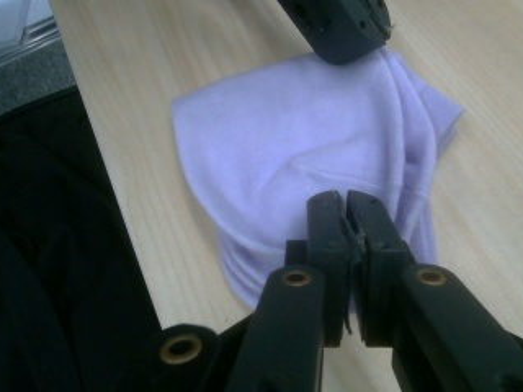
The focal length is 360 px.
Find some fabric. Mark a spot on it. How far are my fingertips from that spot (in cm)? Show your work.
Where the fingertips would meet: at (336, 216), depth ≈ 11.2 cm
Fabric: at (290, 147), depth ≈ 11.5 cm
Forward = object depth − fingertip depth = 11.5 − 11.2 = 0.3 cm
Right of the fingertips ≈ -1.5 cm
Down from the fingertips ≈ -2.2 cm
Straight-line distance = √(forward² + right² + down²) = √(0.3² + (-1.5)² + (-2.2)²) = 2.7 cm
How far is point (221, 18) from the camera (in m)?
0.168
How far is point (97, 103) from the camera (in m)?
0.156
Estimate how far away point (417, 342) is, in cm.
5.9
